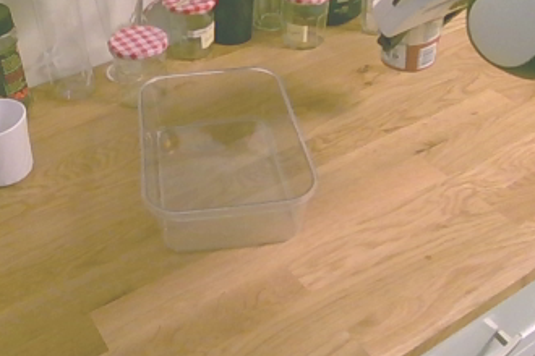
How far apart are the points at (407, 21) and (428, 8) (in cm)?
2.6
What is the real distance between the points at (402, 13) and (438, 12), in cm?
6.7
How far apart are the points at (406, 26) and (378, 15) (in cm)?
3.3
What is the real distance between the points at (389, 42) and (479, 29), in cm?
25.5
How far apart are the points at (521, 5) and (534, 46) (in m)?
0.032
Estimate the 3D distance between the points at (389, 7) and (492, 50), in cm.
15.8
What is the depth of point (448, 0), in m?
0.661
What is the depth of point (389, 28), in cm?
65.6
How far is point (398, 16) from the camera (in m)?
0.641
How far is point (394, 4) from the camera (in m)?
0.629
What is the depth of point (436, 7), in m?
0.657
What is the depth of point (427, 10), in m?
0.654
